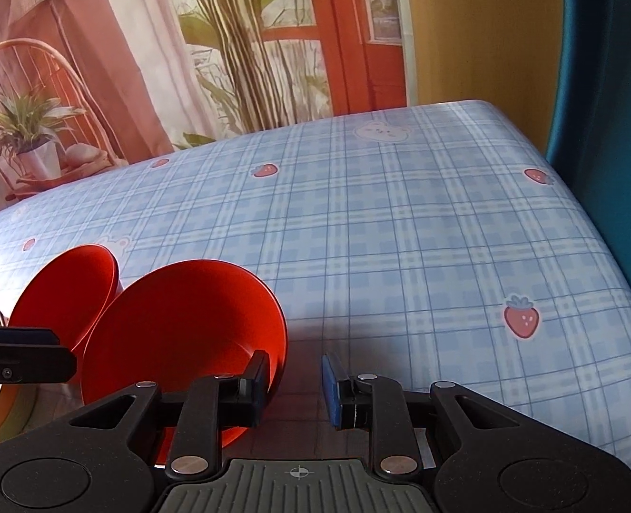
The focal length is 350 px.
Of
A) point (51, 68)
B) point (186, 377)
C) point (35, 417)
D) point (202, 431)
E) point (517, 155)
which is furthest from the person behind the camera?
point (51, 68)

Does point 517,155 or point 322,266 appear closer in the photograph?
point 322,266

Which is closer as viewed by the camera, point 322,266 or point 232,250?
point 322,266

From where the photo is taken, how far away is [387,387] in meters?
0.090

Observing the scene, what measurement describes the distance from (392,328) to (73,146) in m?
0.693

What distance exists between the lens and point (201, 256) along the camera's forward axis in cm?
29.5

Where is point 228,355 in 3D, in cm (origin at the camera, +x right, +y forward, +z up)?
(-4.8, 18.6, -5.4)

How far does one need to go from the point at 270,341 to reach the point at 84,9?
582mm

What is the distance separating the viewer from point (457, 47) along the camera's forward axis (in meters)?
0.401

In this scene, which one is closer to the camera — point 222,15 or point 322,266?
point 322,266

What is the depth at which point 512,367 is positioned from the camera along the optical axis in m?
0.180

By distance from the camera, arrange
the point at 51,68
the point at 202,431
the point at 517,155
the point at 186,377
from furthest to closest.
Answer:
the point at 51,68
the point at 517,155
the point at 186,377
the point at 202,431

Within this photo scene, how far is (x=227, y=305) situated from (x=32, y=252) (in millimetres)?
391

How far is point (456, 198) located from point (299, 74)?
302mm

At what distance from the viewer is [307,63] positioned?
0.441 meters

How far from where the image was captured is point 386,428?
68 mm

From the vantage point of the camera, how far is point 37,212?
0.457 meters

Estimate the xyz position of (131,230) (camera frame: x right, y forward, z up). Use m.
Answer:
(-0.198, 0.349, 0.031)

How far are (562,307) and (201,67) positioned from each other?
533 mm

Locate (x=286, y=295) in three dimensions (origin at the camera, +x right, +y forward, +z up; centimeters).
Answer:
(-2.0, 24.9, -2.8)

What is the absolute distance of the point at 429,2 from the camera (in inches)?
14.10

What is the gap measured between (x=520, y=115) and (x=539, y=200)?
308 mm

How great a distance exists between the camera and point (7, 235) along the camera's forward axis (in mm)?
439
